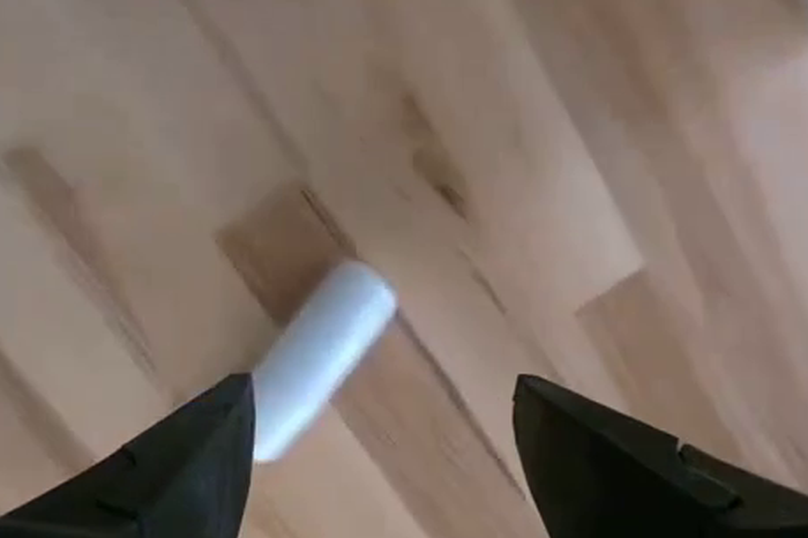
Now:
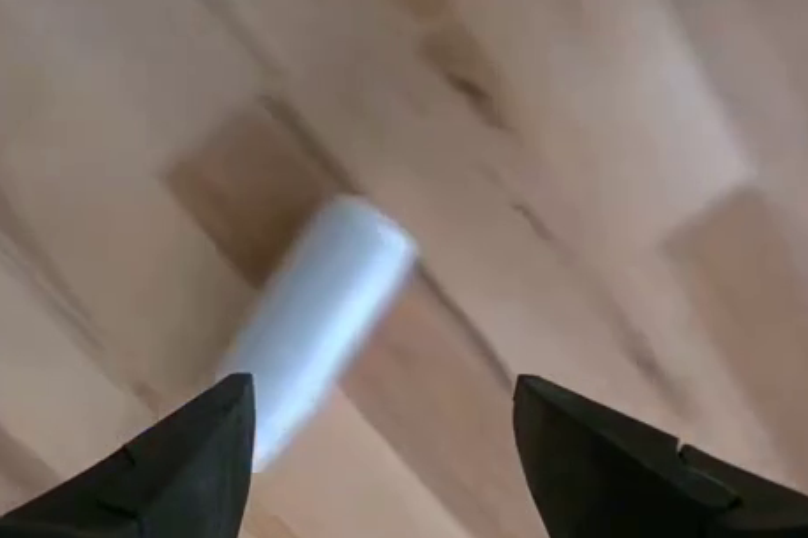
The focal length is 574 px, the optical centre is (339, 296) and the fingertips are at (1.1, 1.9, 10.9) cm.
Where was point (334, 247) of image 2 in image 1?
[339, 298]
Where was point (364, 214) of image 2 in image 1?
[363, 274]
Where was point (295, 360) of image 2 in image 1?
[302, 380]
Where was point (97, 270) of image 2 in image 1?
[159, 304]
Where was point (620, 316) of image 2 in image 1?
[549, 366]
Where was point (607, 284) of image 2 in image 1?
[539, 340]
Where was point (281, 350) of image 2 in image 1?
[292, 372]
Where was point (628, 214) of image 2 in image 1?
[555, 288]
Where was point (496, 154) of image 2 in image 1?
[461, 237]
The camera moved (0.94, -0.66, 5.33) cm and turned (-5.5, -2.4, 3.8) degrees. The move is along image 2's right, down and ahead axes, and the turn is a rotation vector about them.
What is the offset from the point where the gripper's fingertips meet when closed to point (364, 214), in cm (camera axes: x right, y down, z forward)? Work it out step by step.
In image 1: (363, 274)
Lens distortion: small
Without the rotation = (363, 274) rotated by (5.5, 2.4, -3.8) degrees = (384, 216)
Shift in x = 384 - 364 = 20 px
Pixels from centre = 384 - 339 = 45 px
Depth = (focal length * move right - pixels from centre * move ahead) / shift = (574 * 0.94 - 45 * 5.33) / 20 = (539.56 - 239.85) / 20 = 299.71 / 20 = 15.0 cm
Right of the camera = (x - centre x) * depth / focal length = (364 - 339) * 15.0 / 574 = 0.7 cm
Down from the camera = (y - centre y) * depth / focal length = (214 - 296) * 15.0 / 574 = -2.1 cm
Offset = (right, down, depth) - fingertips = (0.7, -2.1, 15.0) - (1.1, 1.9, 10.9) = (-0.4, -4.0, 4.1) cm
Between the fingers? no
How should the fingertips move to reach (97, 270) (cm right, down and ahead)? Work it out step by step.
In image 1: (159, 304)
Lens distortion: small
Without the rotation = (159, 304) rotated by (5.5, 2.4, -3.8) degrees = (184, 260)
Shift in x = 184 - 97 = 87 px
Pixels from centre = 184 - 339 = -155 px
Depth = (focal length * move right - pixels from centre * move ahead) / shift = (574 * 0.94 - (-155) * 5.33) / 87 = (539.56 - (-826.15)) / 87 = 1365.71 / 87 = 15.7 cm
Right of the camera = (x - centre x) * depth / focal length = (97 - 339) * 15.7 / 574 = -6.6 cm
Down from the camera = (y - centre y) * depth / focal length = (270 - 296) * 15.7 / 574 = -0.7 cm
Offset = (right, down, depth) - fingertips = (-6.6, -0.7, 15.7) - (1.1, 1.9, 10.9) = (-7.7, -2.6, 4.8) cm
Between the fingers? no
